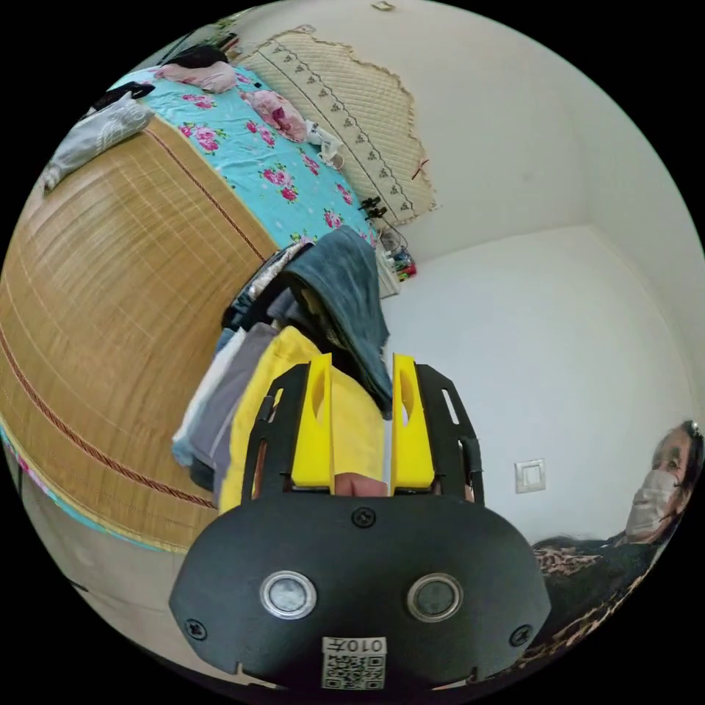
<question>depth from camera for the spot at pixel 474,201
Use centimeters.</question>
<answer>Approx. 144.2 cm</answer>
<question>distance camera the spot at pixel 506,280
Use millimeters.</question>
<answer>Approx. 1446 mm</answer>
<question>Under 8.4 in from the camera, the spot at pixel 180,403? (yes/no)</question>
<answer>No</answer>
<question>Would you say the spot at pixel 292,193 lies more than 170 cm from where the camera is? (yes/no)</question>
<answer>No</answer>
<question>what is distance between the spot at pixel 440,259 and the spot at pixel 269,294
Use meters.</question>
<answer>Approx. 2.201 m</answer>
